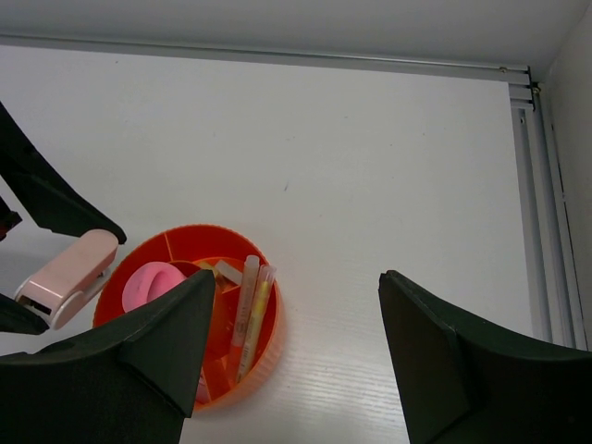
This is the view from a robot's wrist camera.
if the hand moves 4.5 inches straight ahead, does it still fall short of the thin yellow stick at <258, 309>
no
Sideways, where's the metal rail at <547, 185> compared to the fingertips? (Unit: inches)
I'd say 12 inches to the right.
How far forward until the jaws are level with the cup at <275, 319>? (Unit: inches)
I'd say 2 inches.
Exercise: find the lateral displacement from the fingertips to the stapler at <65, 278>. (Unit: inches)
That's 5 inches to the left.
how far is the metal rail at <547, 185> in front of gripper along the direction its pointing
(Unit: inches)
10 inches ahead.
